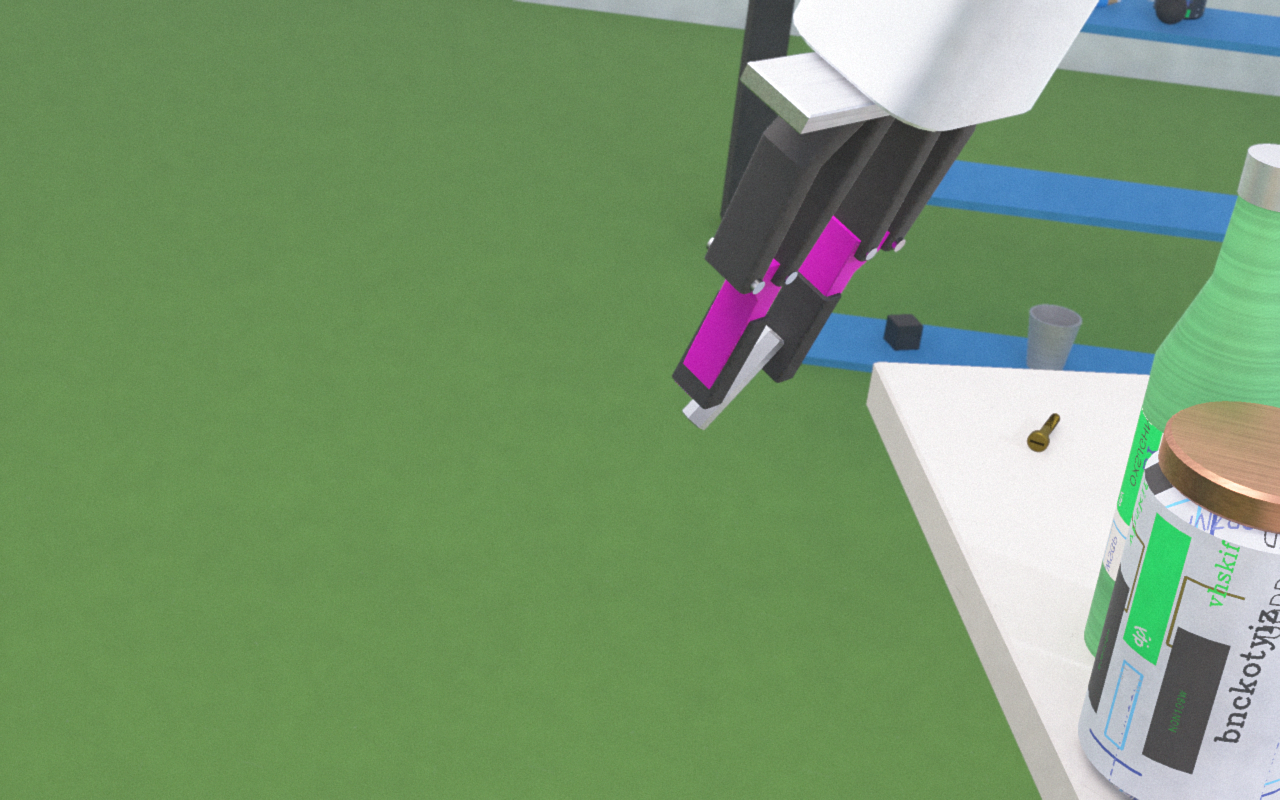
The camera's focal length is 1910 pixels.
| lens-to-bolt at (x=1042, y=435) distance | 1.0 m. |
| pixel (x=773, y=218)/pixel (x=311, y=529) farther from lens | Pixel (x=311, y=529). |
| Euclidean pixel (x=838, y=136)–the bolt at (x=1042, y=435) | 0.5 m. |
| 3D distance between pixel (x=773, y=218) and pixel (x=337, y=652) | 1.5 m. |
